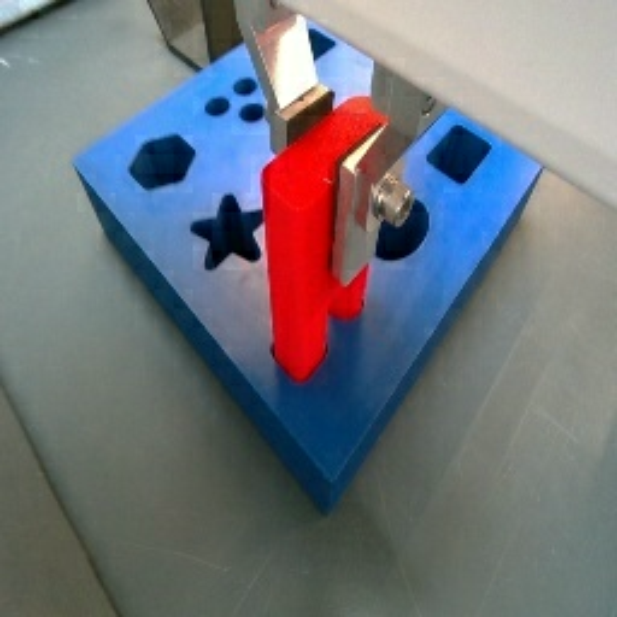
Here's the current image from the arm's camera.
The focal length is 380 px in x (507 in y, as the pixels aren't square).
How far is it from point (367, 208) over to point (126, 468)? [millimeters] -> The distance is about 177 mm.
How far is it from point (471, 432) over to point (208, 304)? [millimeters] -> The distance is about 159 mm.
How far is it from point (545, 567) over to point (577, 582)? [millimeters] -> The distance is about 14 mm.
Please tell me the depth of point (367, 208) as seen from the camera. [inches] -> 4.4 in or so.
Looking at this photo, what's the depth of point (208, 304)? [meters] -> I'd say 0.198 m.
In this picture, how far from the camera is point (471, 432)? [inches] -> Estimated at 8.6 in.
